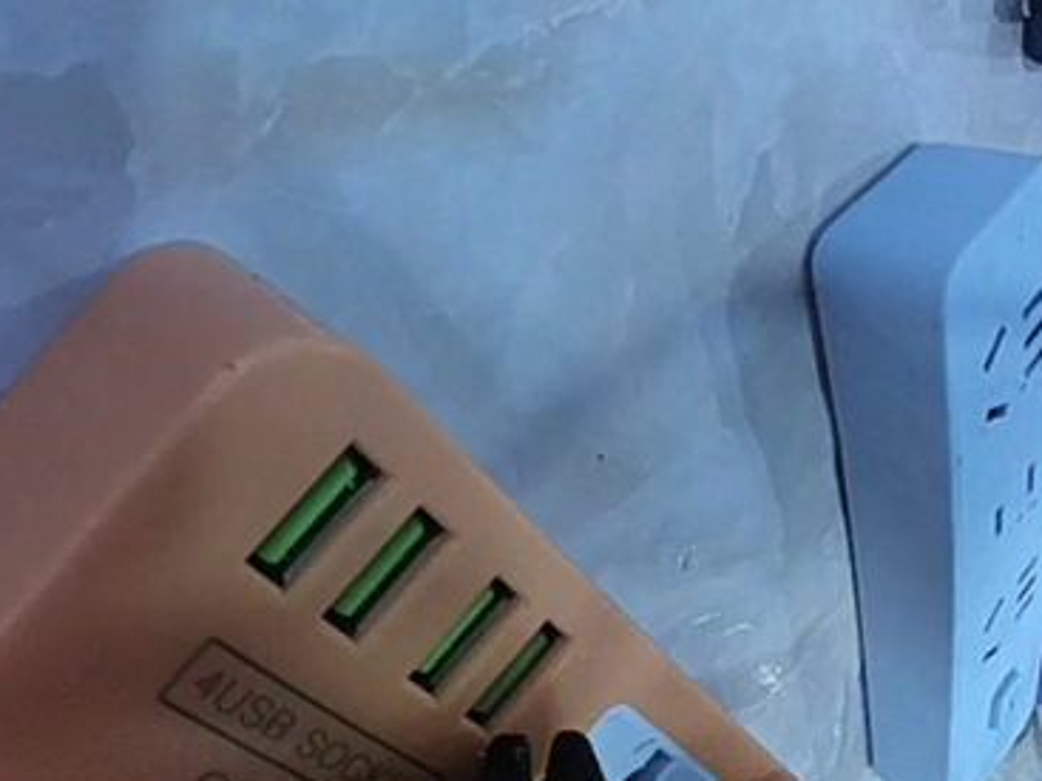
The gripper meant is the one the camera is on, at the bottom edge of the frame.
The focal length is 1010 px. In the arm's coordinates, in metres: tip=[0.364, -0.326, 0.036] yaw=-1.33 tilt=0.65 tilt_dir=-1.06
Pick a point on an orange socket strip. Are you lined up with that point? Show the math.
Orange socket strip: pixel (228, 614)
Going straight down, the gripper lands at: (369, 618)
Offset right in the image ≈ -0.027 m
Offset up in the image ≈ 0.030 m
Image right, in the arm's axes = (cos(yaw), sin(yaw)) = (cos(-1.33), sin(-1.33)) = (0.238, -0.971)
Image up, in the arm's axes = (-sin(yaw), cos(yaw)) = (0.971, 0.238)
Move = offset right · image right + offset up · image up = -0.027 · (0.238, -0.971) + 0.030 · (0.971, 0.238) = (0.023, 0.033) m
Goal = tip + move = (0.364, -0.326) + (0.023, 0.033) = (0.387, -0.293) m
Length of the move = √(0.023² + 0.033²) = 0.040 m
Lined up (within 0.02 m)? 0.040 ≥ 0.02, so no
